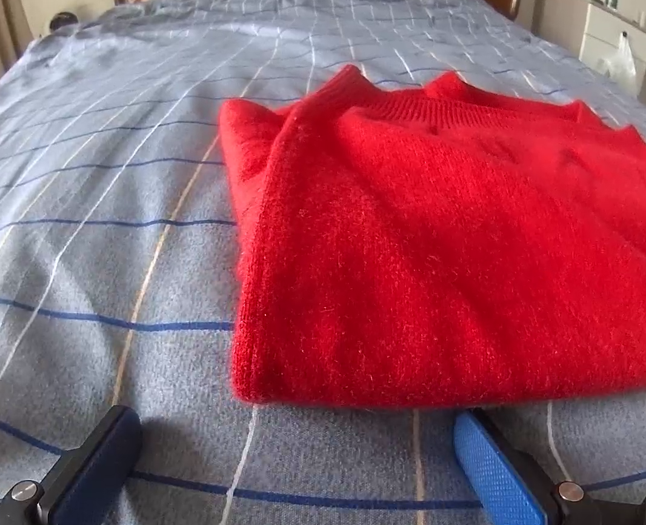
Q: Depth to the red knitted sweater near [470, 242], please. Give it in centimetres.
A: Close to 11.3 cm.
Q: How far into the scene is the blue-grey checked bedspread near [28, 267], counting from the camera in centimetres?
A: Maybe 12.8 cm.
Q: what depth is the point at [200, 451] at
Give it in centimetres.
A: That's 8.0 cm.
Q: What's nearer the camera in this picture, the point at [54, 402] or the point at [9, 220]?
A: The point at [54, 402] is the nearer one.
